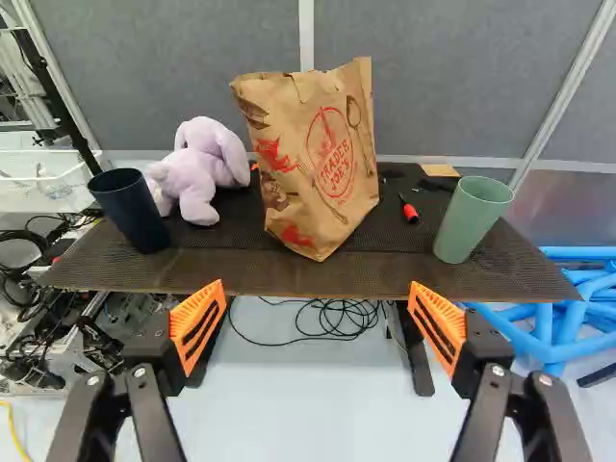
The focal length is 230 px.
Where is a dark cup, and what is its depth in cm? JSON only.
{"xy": [135, 212], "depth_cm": 44.7}
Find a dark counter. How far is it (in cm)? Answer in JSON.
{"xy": [384, 280], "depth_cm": 46.8}
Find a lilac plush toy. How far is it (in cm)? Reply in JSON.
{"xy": [198, 169], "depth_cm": 57.1}
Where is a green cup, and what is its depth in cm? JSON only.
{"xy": [473, 219], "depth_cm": 41.6}
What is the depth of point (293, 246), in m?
0.497
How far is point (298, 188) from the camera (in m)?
0.389
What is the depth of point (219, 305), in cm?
17.0
